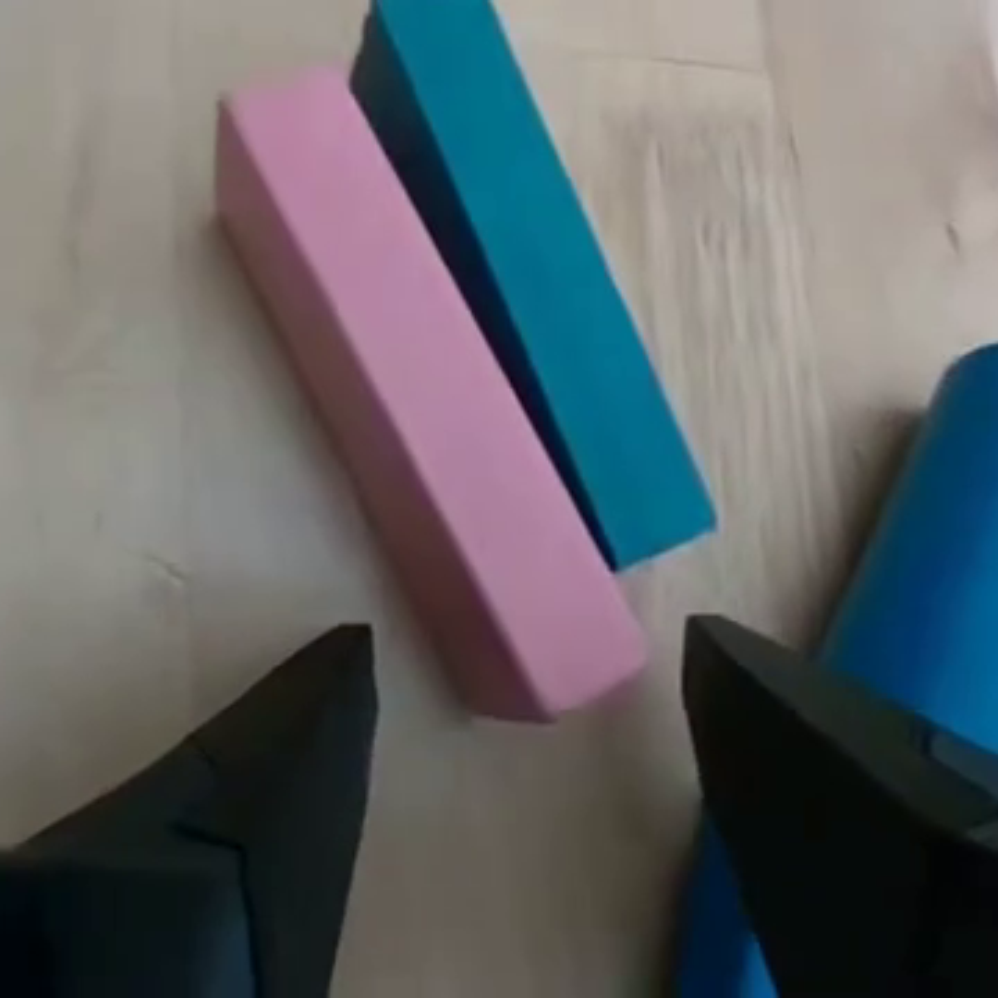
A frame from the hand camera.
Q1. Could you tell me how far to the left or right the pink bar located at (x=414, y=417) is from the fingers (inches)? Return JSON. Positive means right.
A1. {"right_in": -0.5}

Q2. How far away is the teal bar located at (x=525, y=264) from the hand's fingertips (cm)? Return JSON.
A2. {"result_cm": 4.6}

